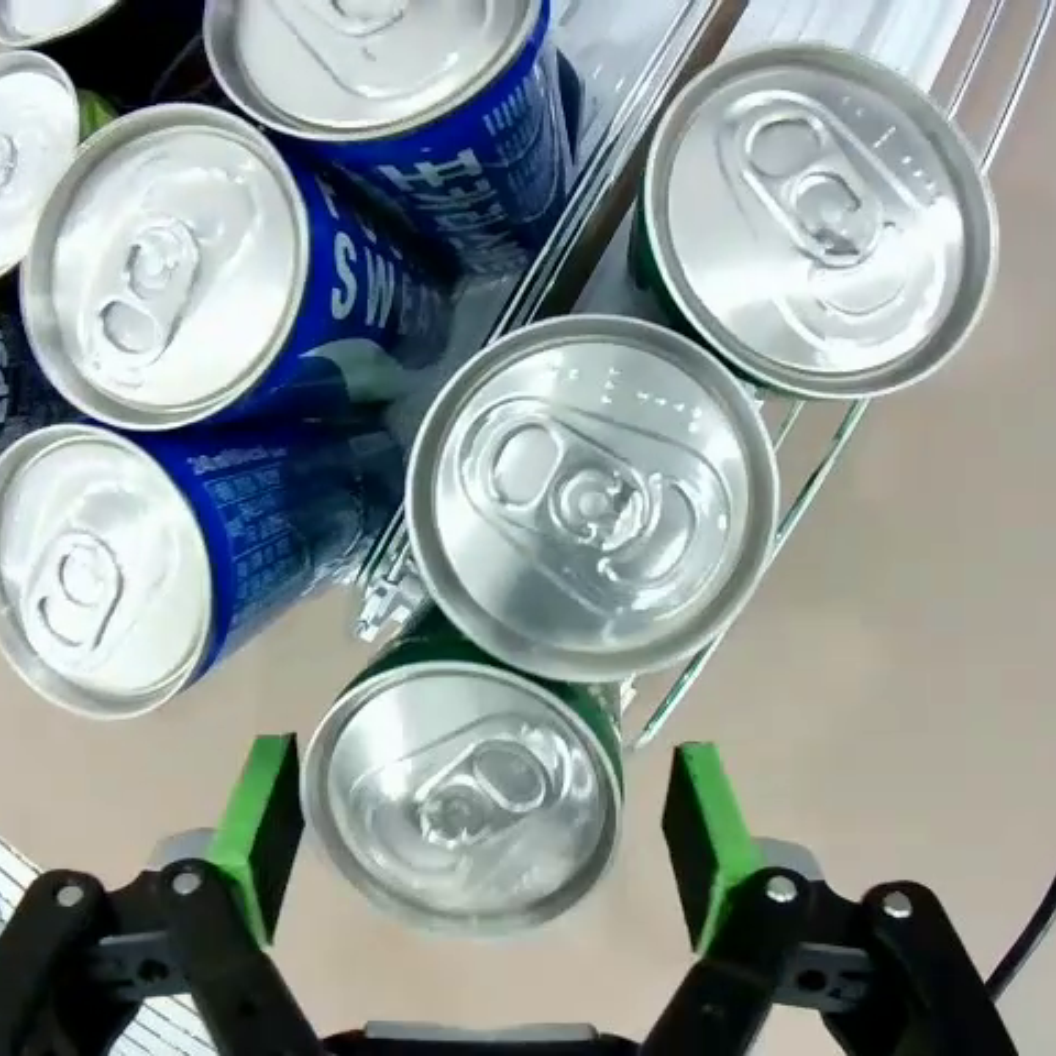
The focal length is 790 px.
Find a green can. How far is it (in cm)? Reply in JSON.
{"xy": [460, 775], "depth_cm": 11.9}
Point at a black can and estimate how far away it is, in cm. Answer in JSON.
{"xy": [133, 49], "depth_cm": 13.3}
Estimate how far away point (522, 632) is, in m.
0.113
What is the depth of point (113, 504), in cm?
11.8
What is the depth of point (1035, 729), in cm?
23.9
